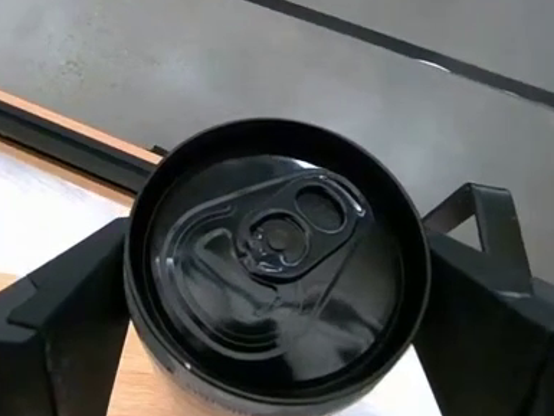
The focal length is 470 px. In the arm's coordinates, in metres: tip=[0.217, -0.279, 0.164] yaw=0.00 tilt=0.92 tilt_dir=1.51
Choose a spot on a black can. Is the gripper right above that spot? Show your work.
Black can: pixel (275, 256)
Where the gripper would land: (267, 250)
Offset right in the picture: about -0.002 m
Offset up in the picture: about -0.009 m
Picture right, in the arm's axes = (cos(yaw), sin(yaw)) = (cos(0.00), sin(0.00)) = (1.000, 0.000)
Picture up, in the arm's axes = (-sin(yaw), cos(yaw)) = (0.000, 1.000)
Move = offset right * picture right + offset up * picture up = -0.002 * (1.000, 0.000) + (-0.009) * (0.000, 1.000) = (-0.002, -0.009) m
Target = tip + move = (0.217, -0.279) + (-0.002, -0.009) = (0.215, -0.288) m
Distance to move = sqrt((-0.002)^2 + (-0.009)^2) = 0.009 m
Lined up (within 0.02 m)? 0.009 < 0.02, so yes
